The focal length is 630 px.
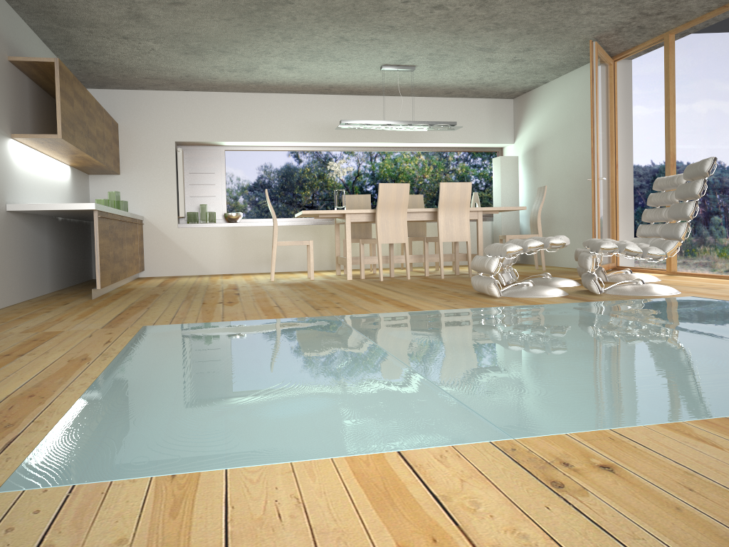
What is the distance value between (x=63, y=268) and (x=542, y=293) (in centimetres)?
493

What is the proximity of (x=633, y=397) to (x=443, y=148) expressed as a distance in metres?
8.06

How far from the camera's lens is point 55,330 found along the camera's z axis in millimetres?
3525

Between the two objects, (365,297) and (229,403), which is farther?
(365,297)

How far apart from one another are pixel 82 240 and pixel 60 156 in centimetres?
162

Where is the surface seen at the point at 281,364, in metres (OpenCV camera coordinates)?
(-0.32, 0.42, 2.42)

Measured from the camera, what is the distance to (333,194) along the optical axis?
9.28 meters

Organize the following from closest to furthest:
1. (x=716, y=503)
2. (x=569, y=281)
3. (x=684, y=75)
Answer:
(x=716, y=503) < (x=569, y=281) < (x=684, y=75)

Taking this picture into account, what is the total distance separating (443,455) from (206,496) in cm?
51

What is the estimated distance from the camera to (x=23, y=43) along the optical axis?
5550mm

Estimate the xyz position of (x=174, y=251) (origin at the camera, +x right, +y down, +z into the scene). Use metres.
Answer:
(-2.53, -0.04, 8.39)

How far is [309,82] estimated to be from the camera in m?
8.06

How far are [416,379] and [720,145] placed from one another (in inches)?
196

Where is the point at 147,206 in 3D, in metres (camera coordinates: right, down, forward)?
(-2.86, -0.63, 8.30)

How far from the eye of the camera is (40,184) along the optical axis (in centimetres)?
591

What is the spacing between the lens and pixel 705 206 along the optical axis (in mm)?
5957

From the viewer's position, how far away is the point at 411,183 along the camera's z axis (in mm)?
9546

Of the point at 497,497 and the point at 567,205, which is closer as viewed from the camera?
the point at 497,497

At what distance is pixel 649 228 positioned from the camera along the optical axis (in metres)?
5.88

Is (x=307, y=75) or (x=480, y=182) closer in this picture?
(x=307, y=75)

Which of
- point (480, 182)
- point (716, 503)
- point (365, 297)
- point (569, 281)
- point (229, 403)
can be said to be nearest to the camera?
point (716, 503)

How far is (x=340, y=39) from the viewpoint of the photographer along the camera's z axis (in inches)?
249

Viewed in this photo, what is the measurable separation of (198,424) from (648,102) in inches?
820
